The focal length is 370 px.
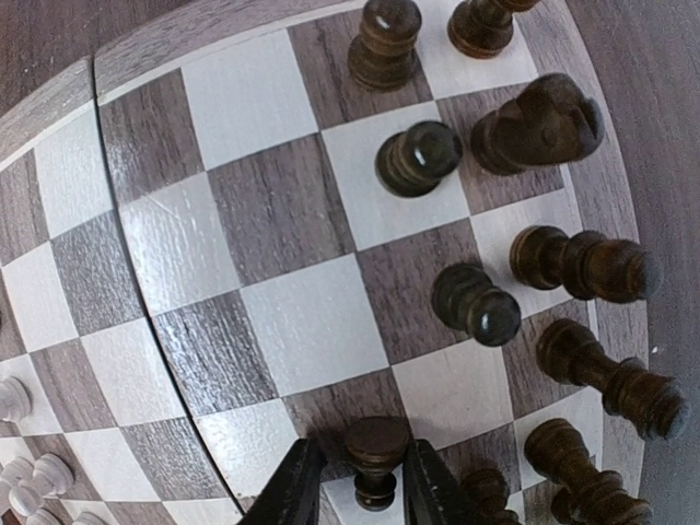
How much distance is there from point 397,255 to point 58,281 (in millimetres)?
100

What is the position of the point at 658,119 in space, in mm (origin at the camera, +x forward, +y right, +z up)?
(112, 128, 59)

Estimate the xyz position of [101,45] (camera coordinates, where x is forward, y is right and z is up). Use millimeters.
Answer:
(103, -98, 83)

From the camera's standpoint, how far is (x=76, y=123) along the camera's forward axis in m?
0.08

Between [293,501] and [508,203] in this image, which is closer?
[293,501]

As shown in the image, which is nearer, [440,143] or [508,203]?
[440,143]

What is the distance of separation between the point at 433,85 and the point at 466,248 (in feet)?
0.14

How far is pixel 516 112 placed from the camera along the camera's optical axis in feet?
0.21

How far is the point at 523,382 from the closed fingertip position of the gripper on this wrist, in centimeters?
5.0

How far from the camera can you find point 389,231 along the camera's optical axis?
0.09 m

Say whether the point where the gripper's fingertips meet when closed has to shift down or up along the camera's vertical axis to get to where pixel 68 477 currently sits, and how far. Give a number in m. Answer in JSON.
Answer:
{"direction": "down", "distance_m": 0.027}

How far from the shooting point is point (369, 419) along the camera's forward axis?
0.09 meters

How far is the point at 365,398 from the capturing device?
0.305 ft

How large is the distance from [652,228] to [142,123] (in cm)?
18.1

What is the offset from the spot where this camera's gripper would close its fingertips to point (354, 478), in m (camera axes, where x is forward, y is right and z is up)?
(0.002, -0.002, -0.008)

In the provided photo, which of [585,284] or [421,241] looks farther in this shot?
[421,241]

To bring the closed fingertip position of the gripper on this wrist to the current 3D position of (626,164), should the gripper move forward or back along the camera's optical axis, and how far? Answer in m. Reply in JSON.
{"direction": "forward", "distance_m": 0.022}

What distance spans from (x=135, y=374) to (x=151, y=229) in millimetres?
42

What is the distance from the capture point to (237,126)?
0.09 m

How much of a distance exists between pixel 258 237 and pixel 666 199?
15.7 cm

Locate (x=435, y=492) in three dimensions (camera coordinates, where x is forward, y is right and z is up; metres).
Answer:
(0.065, 0.017, -0.048)

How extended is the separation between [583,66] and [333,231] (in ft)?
0.29

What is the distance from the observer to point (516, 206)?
89mm

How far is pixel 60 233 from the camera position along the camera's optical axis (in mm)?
85

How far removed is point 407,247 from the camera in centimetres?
8.9
